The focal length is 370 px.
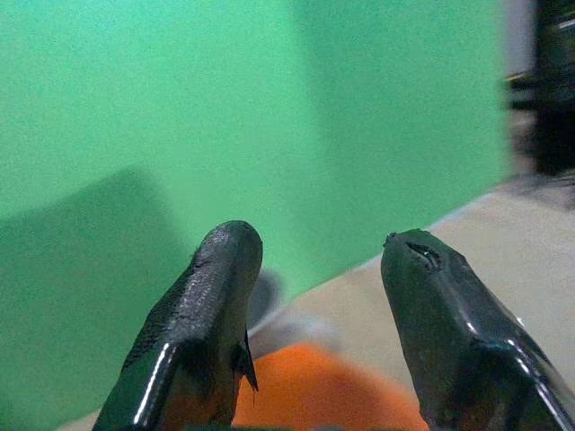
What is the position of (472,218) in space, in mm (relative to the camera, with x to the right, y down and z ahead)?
(217, 5, 443)

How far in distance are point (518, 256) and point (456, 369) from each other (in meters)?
0.359

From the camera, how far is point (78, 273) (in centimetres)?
30.5

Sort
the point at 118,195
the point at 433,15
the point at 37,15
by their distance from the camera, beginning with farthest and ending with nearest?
the point at 433,15, the point at 118,195, the point at 37,15

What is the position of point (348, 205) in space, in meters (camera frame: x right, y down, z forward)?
(0.060, -0.010, 0.396)

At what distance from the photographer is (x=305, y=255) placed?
39.2 cm

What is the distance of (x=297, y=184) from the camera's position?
36.4cm

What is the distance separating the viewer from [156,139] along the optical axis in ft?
0.987

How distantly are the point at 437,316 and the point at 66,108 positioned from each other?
11.67 inches

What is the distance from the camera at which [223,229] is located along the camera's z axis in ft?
0.283

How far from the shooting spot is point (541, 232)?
1.263 ft

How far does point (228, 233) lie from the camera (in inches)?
3.33

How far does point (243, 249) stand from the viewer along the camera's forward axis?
0.272ft

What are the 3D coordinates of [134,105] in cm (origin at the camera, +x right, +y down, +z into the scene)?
(-12.3, -8.5, 28.7)

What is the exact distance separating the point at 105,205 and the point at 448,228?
0.368 metres

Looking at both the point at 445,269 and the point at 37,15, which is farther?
the point at 37,15

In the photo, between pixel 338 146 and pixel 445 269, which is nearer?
pixel 445 269

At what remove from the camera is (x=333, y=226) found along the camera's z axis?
396 millimetres

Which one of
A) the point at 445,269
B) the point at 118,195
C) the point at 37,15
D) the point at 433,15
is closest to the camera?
the point at 445,269

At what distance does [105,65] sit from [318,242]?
0.250 m

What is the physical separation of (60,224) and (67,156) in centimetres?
5.5

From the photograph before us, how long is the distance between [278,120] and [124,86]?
0.424 ft

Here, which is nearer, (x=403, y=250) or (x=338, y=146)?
(x=403, y=250)
